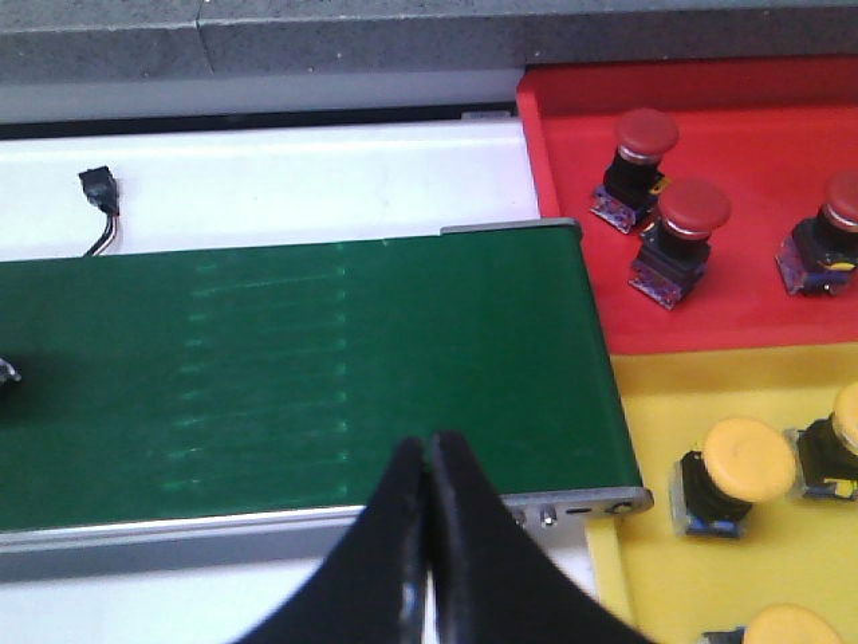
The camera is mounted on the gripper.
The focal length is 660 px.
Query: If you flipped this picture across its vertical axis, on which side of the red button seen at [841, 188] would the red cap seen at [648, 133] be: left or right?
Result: right
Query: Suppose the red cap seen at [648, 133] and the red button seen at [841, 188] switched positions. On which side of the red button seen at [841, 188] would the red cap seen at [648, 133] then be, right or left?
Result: right
